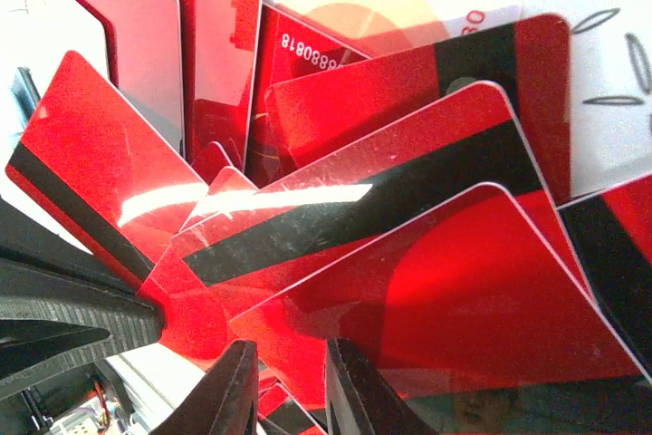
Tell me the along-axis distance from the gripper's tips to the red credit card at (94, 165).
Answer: 3.2 centimetres along the approach axis.
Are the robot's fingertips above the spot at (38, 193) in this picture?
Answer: No.
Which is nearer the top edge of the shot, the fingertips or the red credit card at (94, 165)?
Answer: The red credit card at (94, 165) is nearer the top of the shot than the fingertips.
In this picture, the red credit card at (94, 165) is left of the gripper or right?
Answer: Left, I think.
